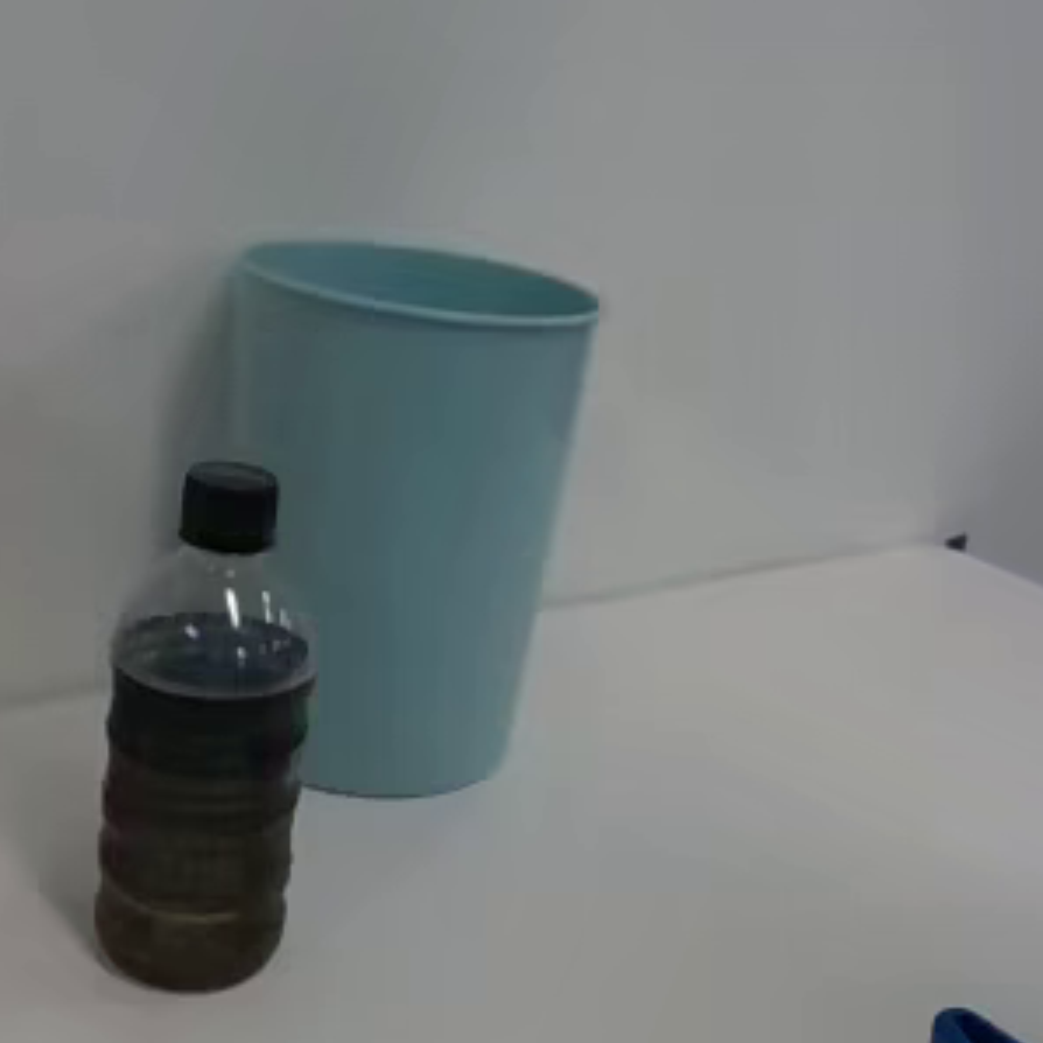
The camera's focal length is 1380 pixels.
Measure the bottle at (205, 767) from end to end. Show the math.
Actual size ≈ 18.6 cm
Edges: (191, 990), (226, 462)
Apparent size = sqrt((226 - 191)^2 + (990 - 462)^2) = 529 px
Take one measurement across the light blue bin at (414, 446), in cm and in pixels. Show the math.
Actual size ≈ 26.1 cm
Edges: (346, 788), (422, 254)
Apparent size = sqrt((422 - 346)^2 + (788 - 254)^2) = 539 px
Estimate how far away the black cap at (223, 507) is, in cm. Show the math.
Actual size ≈ 3.0 cm
Edges: (182, 503), (276, 513)
Apparent size = sqrt((276 - 182)^2 + (513 - 503)^2) = 95 px
Depth = focal length * actual size / apparent size = 1380 * 3.0 / 95 = 43.6 cm
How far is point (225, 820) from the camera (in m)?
0.458
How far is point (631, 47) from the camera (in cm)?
70.1
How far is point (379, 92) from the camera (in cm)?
62.5
